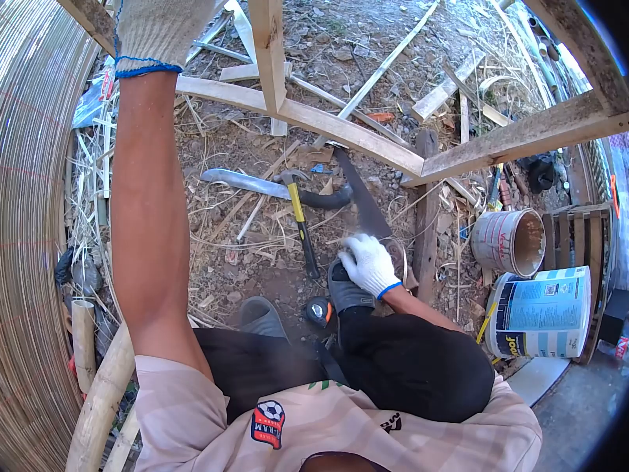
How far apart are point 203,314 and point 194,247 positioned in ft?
0.575

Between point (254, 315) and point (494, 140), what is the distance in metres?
0.620

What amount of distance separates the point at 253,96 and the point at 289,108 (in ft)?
0.312

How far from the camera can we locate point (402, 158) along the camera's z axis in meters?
0.517

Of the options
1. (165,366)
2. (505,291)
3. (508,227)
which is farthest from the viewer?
(505,291)

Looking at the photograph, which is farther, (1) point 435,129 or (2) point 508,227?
(1) point 435,129

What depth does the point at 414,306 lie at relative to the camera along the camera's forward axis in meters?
0.429

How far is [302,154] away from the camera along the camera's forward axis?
0.595 m

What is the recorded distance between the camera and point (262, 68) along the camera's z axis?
1.028 feet

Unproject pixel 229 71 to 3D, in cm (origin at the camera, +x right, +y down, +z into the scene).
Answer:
(-23.6, -48.3, 55.3)

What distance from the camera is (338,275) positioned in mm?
575

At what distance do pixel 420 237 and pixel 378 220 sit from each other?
0.411 feet

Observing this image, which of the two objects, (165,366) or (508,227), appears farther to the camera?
(508,227)

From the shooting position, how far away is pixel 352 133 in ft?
1.651

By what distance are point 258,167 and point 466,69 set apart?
2.807 feet

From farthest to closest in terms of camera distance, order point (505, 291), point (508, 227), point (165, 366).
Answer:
point (505, 291)
point (508, 227)
point (165, 366)

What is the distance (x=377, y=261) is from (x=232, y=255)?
34.2 centimetres

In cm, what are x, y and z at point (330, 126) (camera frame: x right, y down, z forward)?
(4.1, -24.2, 49.9)

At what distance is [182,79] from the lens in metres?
0.449

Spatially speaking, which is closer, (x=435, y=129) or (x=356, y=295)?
(x=356, y=295)

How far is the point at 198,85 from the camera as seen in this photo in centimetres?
45.9

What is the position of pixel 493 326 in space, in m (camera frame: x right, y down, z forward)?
(0.591, 0.289, 0.585)

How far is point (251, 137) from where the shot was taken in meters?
0.582
